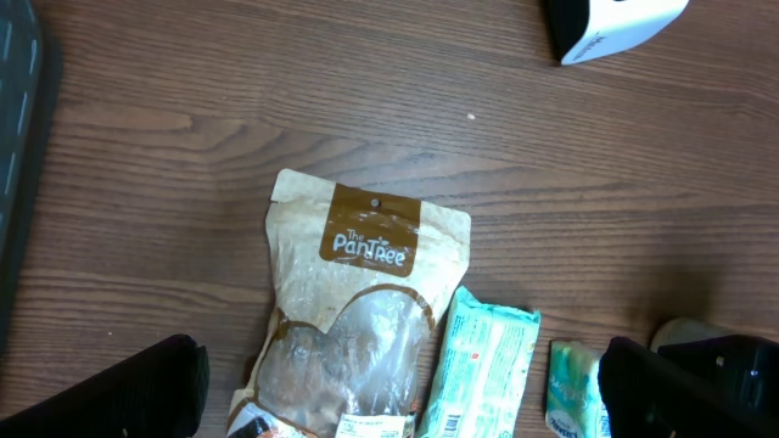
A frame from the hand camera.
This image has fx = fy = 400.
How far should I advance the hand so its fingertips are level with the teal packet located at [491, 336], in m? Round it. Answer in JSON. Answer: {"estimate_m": 0.16}
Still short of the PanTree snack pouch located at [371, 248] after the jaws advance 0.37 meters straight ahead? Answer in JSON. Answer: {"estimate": false}
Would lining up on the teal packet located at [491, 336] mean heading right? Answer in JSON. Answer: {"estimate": true}
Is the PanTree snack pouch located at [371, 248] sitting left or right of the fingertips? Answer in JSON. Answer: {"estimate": "left"}
